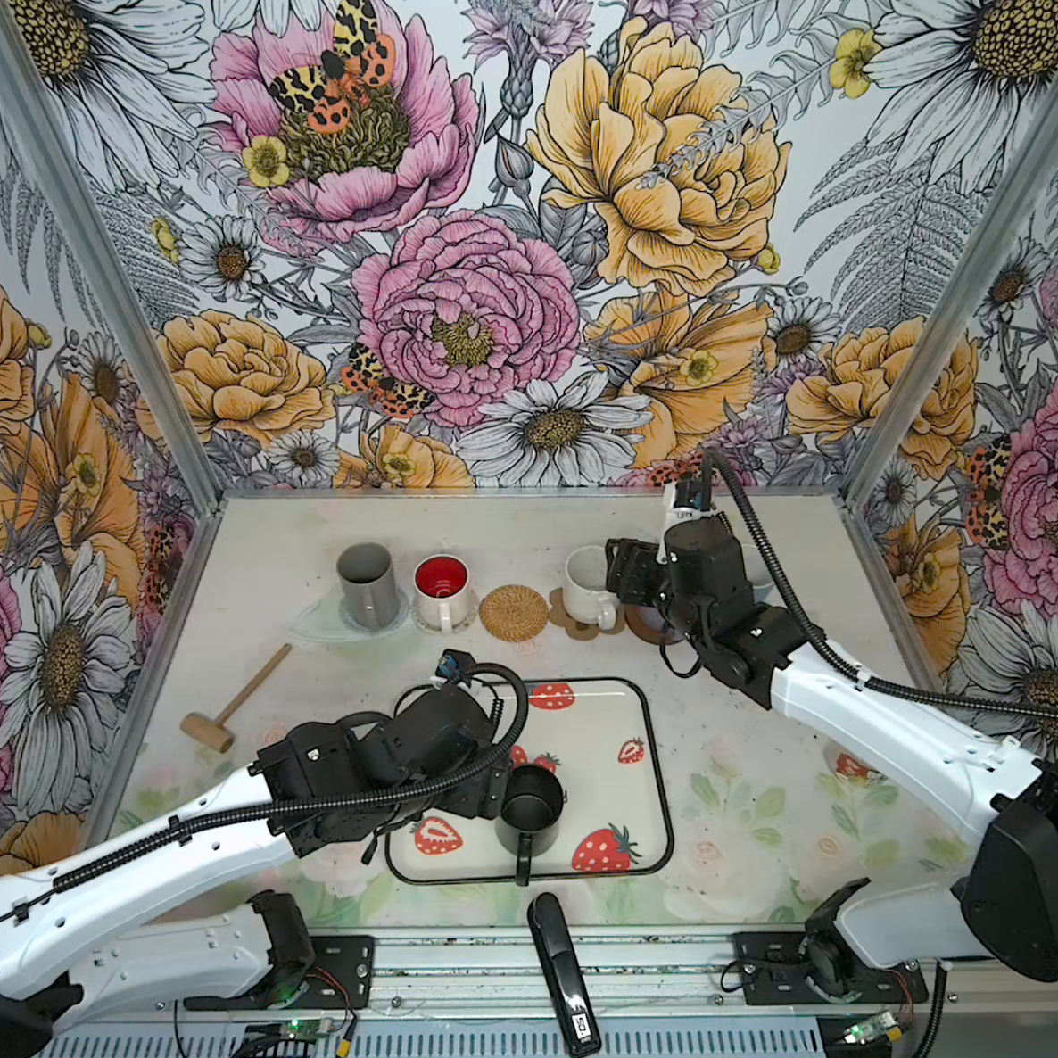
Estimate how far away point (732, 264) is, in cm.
96.8
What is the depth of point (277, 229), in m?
0.93
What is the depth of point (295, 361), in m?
1.08
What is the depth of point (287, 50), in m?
0.78
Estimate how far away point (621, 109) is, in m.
0.83
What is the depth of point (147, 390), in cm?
106.6
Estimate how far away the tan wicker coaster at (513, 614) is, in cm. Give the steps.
Edge pixels: (490, 591), (536, 637)
Physical size ≈ 10.8 cm
Apparent size = √((536 - 490)² + (637 - 591)²) = 65 px
Focal length ≈ 680 px
Depth = focal length · physical size / apparent size = 680 · 10.8 / 65 = 113.0 cm
